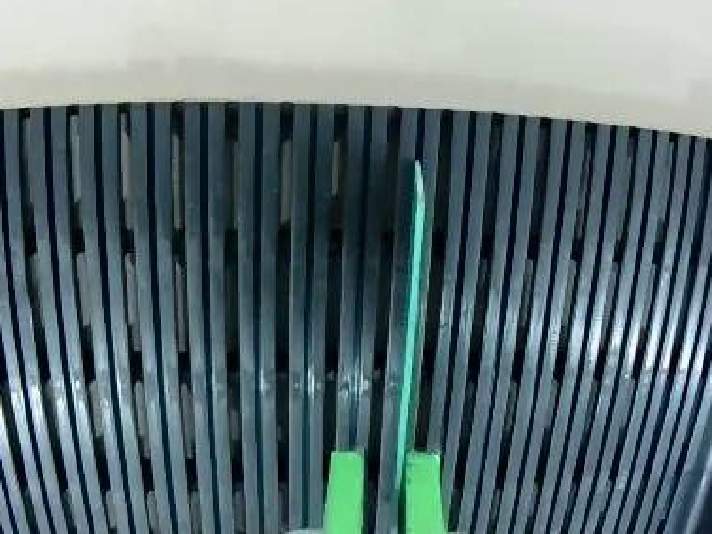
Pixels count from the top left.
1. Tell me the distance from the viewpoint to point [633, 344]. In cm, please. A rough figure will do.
approximately 22 cm
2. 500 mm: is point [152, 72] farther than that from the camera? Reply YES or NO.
NO
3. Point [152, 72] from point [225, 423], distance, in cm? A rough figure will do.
approximately 12 cm
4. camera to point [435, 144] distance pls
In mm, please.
approximately 199 mm
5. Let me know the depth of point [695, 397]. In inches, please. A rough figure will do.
approximately 9 in
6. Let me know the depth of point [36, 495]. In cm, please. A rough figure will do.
approximately 21 cm
